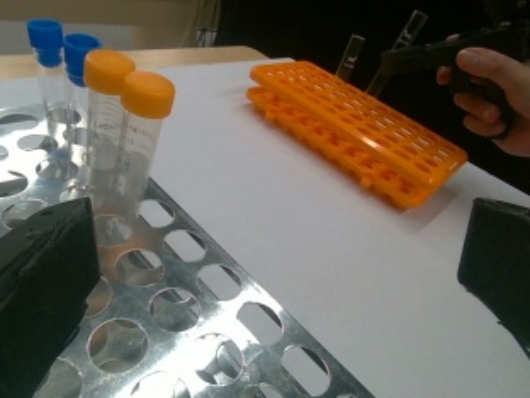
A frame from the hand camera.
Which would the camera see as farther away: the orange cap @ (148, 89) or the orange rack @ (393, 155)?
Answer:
the orange rack
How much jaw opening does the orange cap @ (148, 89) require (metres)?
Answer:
0.020 metres
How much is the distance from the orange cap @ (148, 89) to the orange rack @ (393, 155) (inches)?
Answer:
10.9 inches
